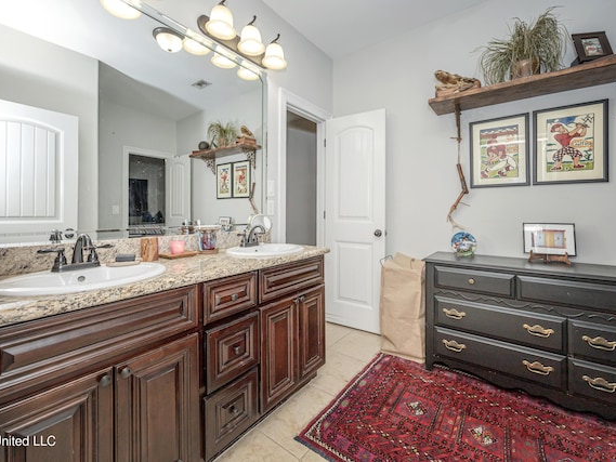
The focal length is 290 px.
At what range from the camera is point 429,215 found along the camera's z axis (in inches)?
102

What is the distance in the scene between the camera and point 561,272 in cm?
170

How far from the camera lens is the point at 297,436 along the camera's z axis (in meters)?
1.51

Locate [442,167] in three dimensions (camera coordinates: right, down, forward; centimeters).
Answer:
(115, -55, 250)

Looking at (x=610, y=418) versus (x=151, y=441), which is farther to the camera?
(x=610, y=418)

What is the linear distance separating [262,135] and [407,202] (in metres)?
1.42

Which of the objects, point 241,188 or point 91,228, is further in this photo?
point 241,188

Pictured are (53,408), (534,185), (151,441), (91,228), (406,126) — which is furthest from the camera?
(406,126)

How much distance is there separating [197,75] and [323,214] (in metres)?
1.70

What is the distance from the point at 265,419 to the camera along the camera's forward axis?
163cm

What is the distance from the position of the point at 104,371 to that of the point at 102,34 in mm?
1517

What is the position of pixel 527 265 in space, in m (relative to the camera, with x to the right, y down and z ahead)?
(1.42, 0.22, 1.89)

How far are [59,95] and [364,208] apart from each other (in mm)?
2255

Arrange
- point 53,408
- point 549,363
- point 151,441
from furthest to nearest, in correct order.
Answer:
1. point 549,363
2. point 151,441
3. point 53,408

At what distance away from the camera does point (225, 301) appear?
1.33 metres

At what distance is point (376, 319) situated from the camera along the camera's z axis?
2786 millimetres

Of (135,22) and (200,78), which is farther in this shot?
(200,78)

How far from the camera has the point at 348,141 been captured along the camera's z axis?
2.88 metres

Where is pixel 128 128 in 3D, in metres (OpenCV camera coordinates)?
(-0.94, -0.54, 1.53)

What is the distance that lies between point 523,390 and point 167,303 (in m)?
2.09

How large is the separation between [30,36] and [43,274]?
38.3 inches

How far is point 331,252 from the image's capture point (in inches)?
118

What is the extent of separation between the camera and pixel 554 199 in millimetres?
2079
